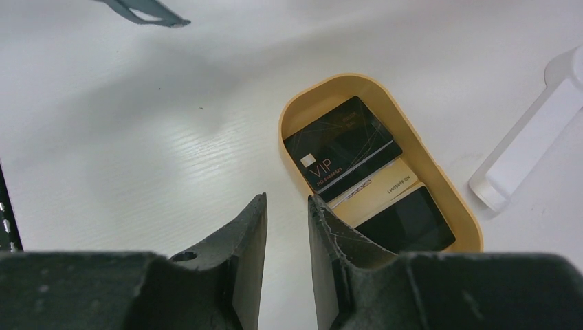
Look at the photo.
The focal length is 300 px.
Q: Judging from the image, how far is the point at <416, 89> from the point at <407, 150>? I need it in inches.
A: 3.1 inches
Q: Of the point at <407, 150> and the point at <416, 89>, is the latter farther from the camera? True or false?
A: true
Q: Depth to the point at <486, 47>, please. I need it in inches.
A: 12.3 inches
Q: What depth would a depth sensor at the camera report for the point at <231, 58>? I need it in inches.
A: 11.3 inches
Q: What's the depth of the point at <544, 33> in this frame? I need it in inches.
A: 12.6 inches
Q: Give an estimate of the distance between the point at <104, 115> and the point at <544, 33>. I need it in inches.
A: 18.0 inches
